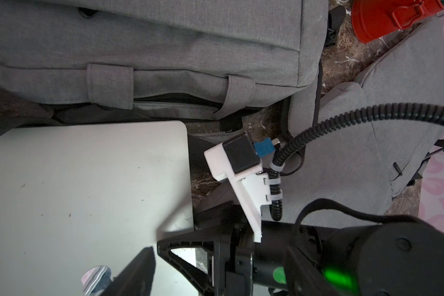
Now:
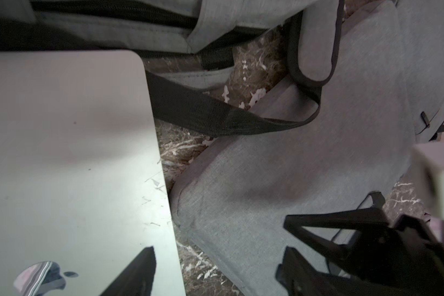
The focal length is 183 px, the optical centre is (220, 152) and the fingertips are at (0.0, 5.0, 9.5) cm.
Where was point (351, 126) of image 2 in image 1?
[331, 173]
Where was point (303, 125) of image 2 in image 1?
[293, 172]
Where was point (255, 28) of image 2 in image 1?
[257, 107]
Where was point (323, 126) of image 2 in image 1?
[308, 172]
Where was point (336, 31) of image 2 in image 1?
[315, 106]
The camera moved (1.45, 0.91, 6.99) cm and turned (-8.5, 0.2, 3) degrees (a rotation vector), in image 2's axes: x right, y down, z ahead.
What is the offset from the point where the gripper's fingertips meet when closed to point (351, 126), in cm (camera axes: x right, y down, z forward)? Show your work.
Match in image 1: (331, 173)
Lens distortion: small
Without the rotation = (331, 173) rotated by (8.5, -0.2, -3) degrees = (330, 140)
Parallax in x = 330 - 351 = -21 px
Pixels from centre = 330 - 220 = 110 px
Depth = (focal length * move right - pixels from centre * move ahead) / parallax = (183 * 1.45 - 110 * 6.99) / (-21) = (265.35 - 768.9) / (-21) = -503.55 / (-21) = 24.0 cm
Right of the camera ~ 17.2 cm
Down from the camera ~ -3.2 cm
From the fingertips = (right, down, depth) - fingertips = (17.2, -3.2, 24.0) - (0.0, 5.0, 9.5) = (17.2, -8.2, 14.5) cm
Between the fingers? no
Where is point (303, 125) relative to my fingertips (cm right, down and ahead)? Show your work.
Match in image 1: (293, 172)
Lens distortion: small, but non-square pixels can throw off triangulation
Depth ~ 20.9 cm
Right of the camera ~ 9.5 cm
Down from the camera ~ -2.9 cm
From the fingertips = (right, down, depth) - fingertips = (9.5, -2.9, 20.9) - (0.0, 5.0, 9.5) = (9.5, -7.9, 11.4) cm
Between the fingers? no
